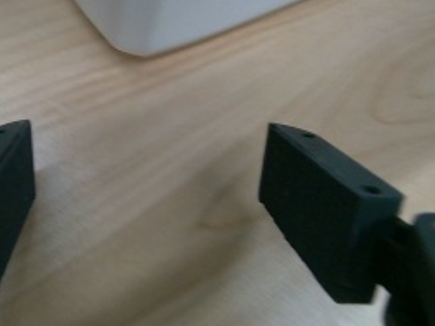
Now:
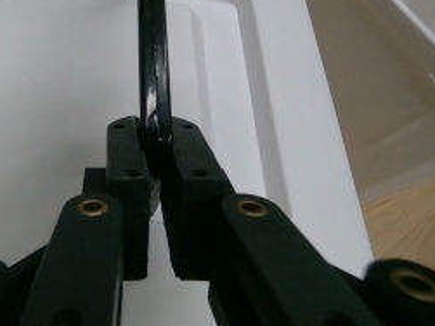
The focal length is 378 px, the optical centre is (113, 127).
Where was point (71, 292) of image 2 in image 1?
on the gripper
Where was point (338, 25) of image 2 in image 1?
out of view
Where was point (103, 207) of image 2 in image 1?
on the gripper
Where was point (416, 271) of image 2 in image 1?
on the gripper
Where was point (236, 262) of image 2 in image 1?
on the gripper
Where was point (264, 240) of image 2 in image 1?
on the gripper
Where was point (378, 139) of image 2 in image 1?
out of view
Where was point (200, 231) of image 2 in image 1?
on the gripper
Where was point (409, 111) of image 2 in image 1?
out of view
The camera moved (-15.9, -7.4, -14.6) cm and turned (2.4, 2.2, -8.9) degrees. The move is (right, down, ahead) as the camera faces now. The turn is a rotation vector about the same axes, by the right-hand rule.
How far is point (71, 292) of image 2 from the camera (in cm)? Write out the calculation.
Same point in image 1: it moves with the camera, so can't triangulate
Depth by eye ≈ 5.2 cm
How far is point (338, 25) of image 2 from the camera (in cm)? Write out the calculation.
Same point in image 1: out of view, so can't triangulate
Depth by eye ≈ 22.6 cm
